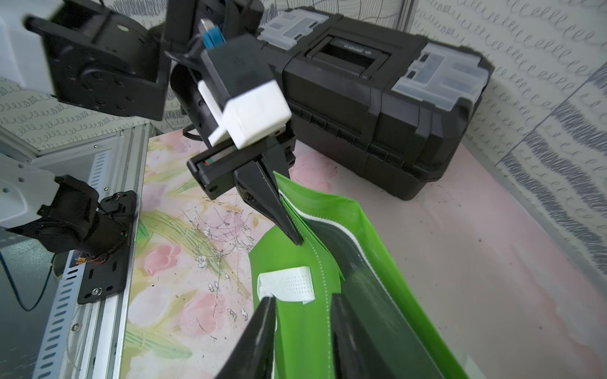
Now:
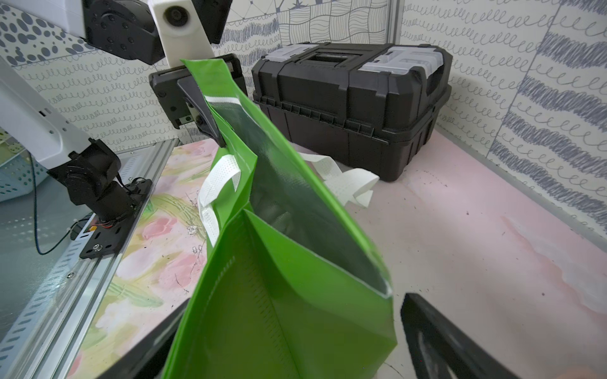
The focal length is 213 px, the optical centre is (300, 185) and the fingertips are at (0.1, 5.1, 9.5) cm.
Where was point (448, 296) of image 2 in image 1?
[463, 333]
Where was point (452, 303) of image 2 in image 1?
[466, 339]
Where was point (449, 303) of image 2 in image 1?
[463, 340]
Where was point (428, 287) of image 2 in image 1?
[446, 324]
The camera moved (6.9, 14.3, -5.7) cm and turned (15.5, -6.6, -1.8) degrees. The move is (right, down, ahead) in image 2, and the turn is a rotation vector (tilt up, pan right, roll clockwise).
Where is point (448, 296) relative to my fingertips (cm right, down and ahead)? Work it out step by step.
Same point in image 1: (463, 333)
Lens distortion: small
Without the rotation = (463, 333) rotated by (-15.5, 6.6, 1.8) degrees = (561, 481)
Shift in y = 481 - 296 = 185 px
Pixels from centre = 481 - 185 = 296 px
Depth = (focal length × move down - pixels from centre × move ahead) / shift = (213 × 14.3 - 296 × (-5.7)) / 185 = (3045.9 - (-1687.2)) / 185 = 4733.1 / 185 = 25.6 cm
Right of the camera ≈ 17.9 cm
Down from the camera ≈ 12.6 cm
From the fingertips = (right, down, depth) - fingertips = (17.9, 12.6, 25.6) - (0.1, 5.1, 9.5) = (17.8, 7.5, 16.1) cm
Between the fingers? no
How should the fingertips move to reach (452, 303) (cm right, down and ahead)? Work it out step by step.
Same point in image 1: (466, 339)
Lens distortion: small
Without the rotation = (466, 339) rotated by (-15.5, 6.6, 1.8) degrees = (569, 494)
Shift in y = 494 - 303 = 191 px
Pixels from centre = 494 - 185 = 309 px
Depth = (focal length × move down - pixels from centre × move ahead) / shift = (213 × 14.3 - 309 × (-5.7)) / 191 = (3045.9 - (-1761.3)) / 191 = 4807.2 / 191 = 25.2 cm
Right of the camera ≈ 18.0 cm
Down from the camera ≈ 13.1 cm
From the fingertips = (right, down, depth) - fingertips = (18.0, 13.1, 25.2) - (0.1, 5.1, 9.5) = (17.9, 8.0, 15.7) cm
Between the fingers? no
